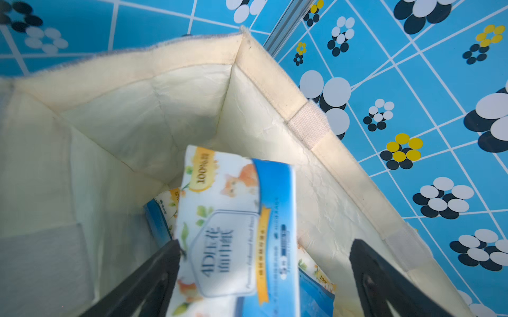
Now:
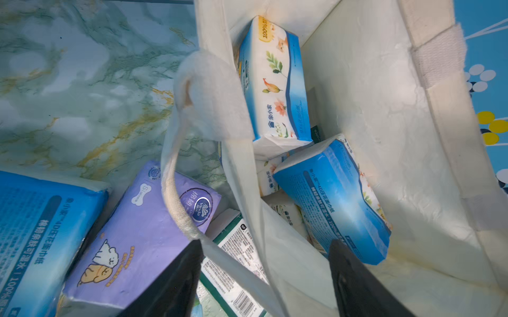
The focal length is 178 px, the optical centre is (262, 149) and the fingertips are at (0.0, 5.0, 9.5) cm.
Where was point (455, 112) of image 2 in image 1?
[342, 163]
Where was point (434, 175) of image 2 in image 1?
[352, 222]
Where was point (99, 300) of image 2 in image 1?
out of view
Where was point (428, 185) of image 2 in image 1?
[351, 232]
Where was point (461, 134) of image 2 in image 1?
[355, 181]
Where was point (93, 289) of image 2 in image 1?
out of view
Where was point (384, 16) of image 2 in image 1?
[254, 103]
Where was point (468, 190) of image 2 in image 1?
[383, 230]
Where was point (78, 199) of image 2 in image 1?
out of view
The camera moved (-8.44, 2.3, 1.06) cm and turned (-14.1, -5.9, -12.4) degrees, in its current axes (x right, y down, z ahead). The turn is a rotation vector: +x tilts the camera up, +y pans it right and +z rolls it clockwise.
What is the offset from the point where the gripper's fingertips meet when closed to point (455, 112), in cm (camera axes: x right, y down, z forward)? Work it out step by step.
Match in image 1: (342, 163)
Lens distortion: small
Without the rotation = (342, 163) rotated by (14.1, 5.9, 12.4) degrees = (365, 139)
Shift in x = 365 - 455 = -90 px
Pixels from centre = 365 - 262 = 103 px
Depth = (focal length * move right - pixels from centre * move ahead) / shift = (178 * (-8.44) - 103 * 1.06) / (-90) = (-1502.32 - 109.18) / (-90) = -1611.5 / (-90) = 17.9 cm
Right of the camera: about 19.5 cm
Down from the camera: about -3.4 cm
From the fingertips = (right, down, depth) - fingertips = (19.5, -3.4, 17.9) - (0.0, 5.0, 9.5) = (19.5, -8.4, 8.4) cm
Would closing now pinch that exact spot? no
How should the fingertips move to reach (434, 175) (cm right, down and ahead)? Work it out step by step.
Match in image 1: (352, 222)
Lens distortion: small
Without the rotation = (352, 222) rotated by (14.1, 5.9, 12.4) degrees = (355, 196)
Shift in x = 355 - 434 = -79 px
Pixels from centre = 355 - 262 = 93 px
Depth = (focal length * move right - pixels from centre * move ahead) / shift = (178 * (-8.44) - 93 * 1.06) / (-79) = (-1502.32 - 98.58) / (-79) = -1600.9 / (-79) = 20.3 cm
Right of the camera = (x - centre x) * depth / focal length = (434 - 262) * 20.3 / 178 = 19.6 cm
Down from the camera = (y - centre y) * depth / focal length = (175 - 149) * 20.3 / 178 = 3.0 cm
From the fingertips = (right, down, depth) - fingertips = (19.6, 3.0, 20.3) - (0.0, 5.0, 9.5) = (19.6, -2.0, 10.8) cm
Would closing now pinch that exact spot? no
